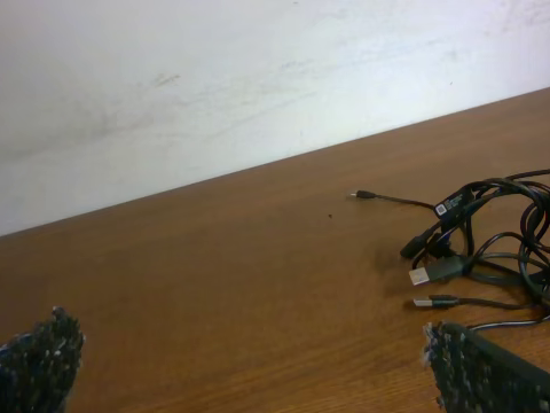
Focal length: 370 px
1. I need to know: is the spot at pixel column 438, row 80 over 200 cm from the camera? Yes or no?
No.
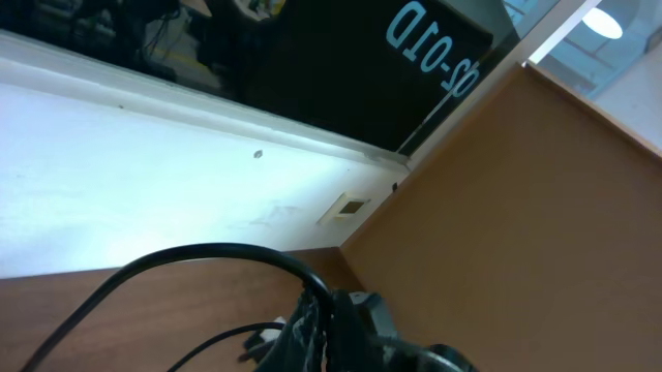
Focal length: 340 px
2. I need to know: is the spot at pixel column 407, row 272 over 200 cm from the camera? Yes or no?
No.
